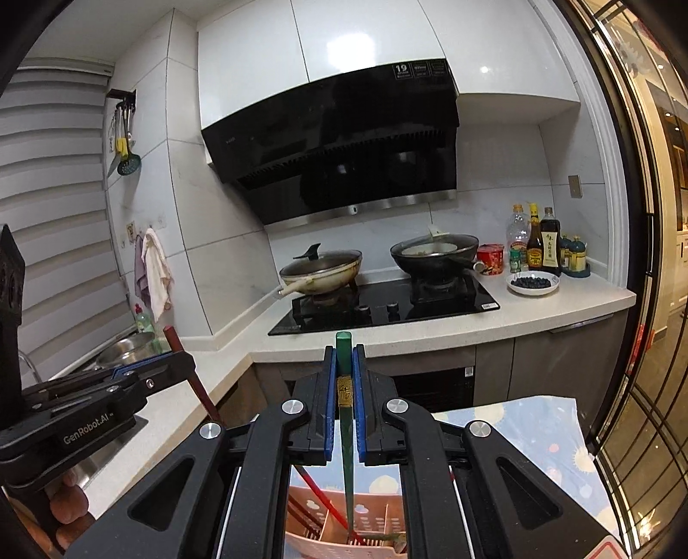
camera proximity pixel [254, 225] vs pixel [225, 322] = Pixel [225, 322].
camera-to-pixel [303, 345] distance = 30 in.
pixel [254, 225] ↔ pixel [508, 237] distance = 47 in.
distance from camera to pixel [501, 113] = 30 in.
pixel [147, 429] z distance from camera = 17 in.
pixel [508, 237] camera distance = 41 in.
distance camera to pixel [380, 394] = 3 in.
